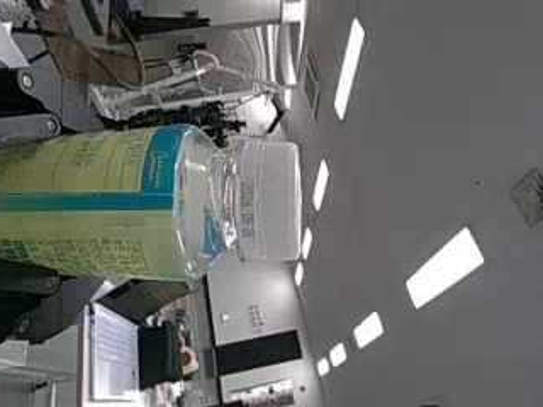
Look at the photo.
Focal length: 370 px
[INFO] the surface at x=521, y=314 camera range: 217.1 cm
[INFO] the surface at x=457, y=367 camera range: 281.5 cm
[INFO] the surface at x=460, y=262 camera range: 266.0 cm
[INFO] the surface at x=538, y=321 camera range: 206.2 cm
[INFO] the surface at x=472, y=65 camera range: 233.1 cm
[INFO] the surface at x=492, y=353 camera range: 243.1 cm
